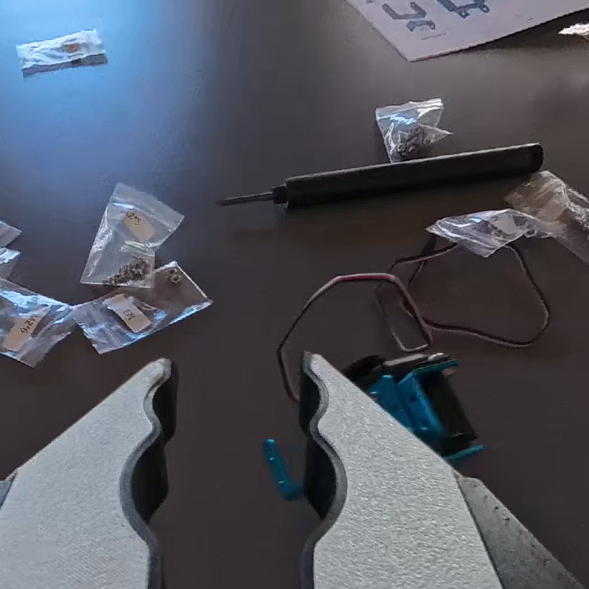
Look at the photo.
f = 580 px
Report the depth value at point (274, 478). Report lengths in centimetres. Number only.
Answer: 23.0
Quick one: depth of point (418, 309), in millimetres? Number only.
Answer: 303
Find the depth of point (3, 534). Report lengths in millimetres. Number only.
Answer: 75
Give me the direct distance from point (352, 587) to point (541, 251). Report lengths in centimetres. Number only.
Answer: 29.9
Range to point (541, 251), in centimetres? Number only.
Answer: 33.6
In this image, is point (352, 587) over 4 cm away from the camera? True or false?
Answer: True.
